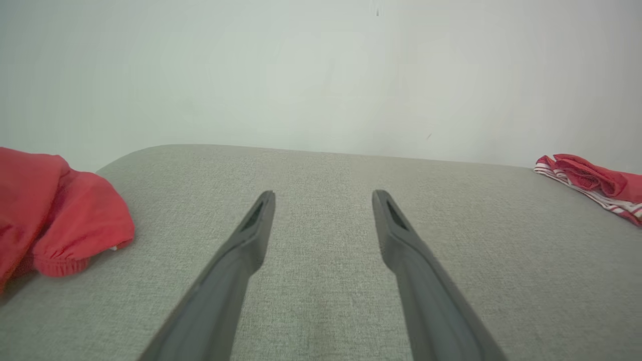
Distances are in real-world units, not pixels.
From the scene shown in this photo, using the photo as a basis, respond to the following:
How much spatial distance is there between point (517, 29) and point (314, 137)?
476 mm

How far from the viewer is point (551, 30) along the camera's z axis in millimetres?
480

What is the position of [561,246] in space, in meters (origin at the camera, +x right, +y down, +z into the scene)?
(0.252, 0.077, 0.242)

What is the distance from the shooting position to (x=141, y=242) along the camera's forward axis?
0.208m

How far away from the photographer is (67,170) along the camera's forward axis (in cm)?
21.5

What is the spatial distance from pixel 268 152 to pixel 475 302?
318 millimetres

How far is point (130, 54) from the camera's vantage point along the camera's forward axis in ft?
1.550

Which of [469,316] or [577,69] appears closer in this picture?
[469,316]

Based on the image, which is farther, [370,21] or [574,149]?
[574,149]

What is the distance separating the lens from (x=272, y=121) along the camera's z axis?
54.4 centimetres

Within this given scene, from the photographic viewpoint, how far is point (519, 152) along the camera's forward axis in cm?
60.4

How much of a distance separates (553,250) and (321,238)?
237mm

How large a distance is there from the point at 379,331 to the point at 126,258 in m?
0.203

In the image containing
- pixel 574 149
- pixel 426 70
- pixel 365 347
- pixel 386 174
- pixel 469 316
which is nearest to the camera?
pixel 469 316

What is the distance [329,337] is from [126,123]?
61.9 cm

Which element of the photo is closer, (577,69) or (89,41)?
(89,41)

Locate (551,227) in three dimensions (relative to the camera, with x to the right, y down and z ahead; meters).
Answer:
(0.267, 0.063, 0.269)

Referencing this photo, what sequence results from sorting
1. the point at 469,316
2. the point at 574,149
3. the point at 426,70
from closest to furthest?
the point at 469,316, the point at 426,70, the point at 574,149

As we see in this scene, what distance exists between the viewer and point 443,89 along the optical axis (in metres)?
0.528

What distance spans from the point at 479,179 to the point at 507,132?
1.051ft

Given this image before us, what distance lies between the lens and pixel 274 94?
20.41 inches

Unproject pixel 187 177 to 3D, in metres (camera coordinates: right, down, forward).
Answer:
(-0.165, 0.005, 0.304)

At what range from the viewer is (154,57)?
47.7 cm
